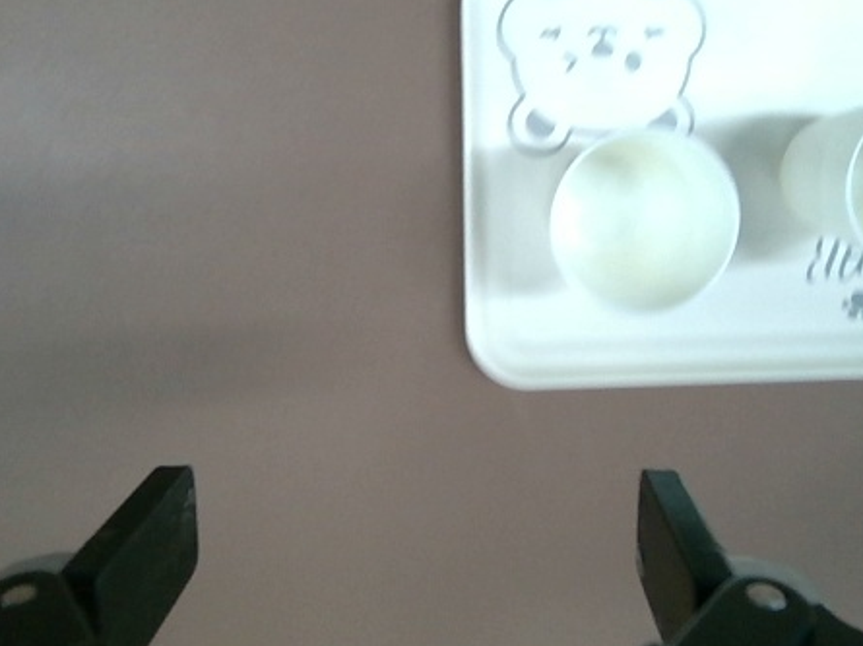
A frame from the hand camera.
Query: Does a rightward nudge carry the tray located at <761, 33> away from the centre or toward the centre of the image?
Result: Away from the centre.
Query: If you were aiming the camera, would you swing it right or left to put the tray located at <761, 33> dead centre?
Result: Right.
Query: After a vertical cut through the gripper's center, which piece, right or left, should I keep to get rid of the cup?
Result: Left.
